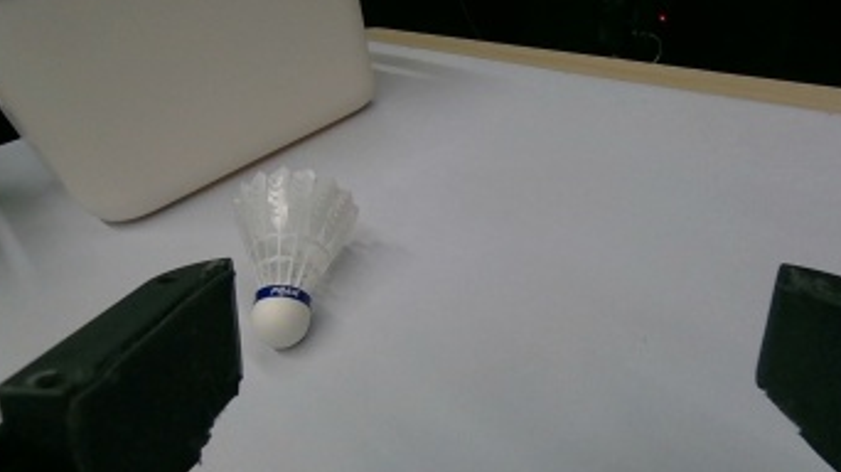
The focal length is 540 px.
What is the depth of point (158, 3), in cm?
31.1
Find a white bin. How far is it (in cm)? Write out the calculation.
Pixel: (163, 55)
Endpoints: (0, 105), (362, 34)
Apparent size = sqrt((362 - 0)**2 + (105 - 34)**2) = 369 px
Physical size ~ 23.6 cm
Depth = focal length * physical size / apparent size = 540 * 23.6 / 369 = 34.5 cm
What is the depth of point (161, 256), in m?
0.321
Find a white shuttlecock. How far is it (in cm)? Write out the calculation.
Pixel: (293, 210)
Endpoints: (253, 305), (312, 172)
Apparent size = sqrt((312 - 253)**2 + (305 - 172)**2) = 145 px
Physical size ~ 6.8 cm
Depth = focal length * physical size / apparent size = 540 * 6.8 / 145 = 25.3 cm
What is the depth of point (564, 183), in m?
0.318
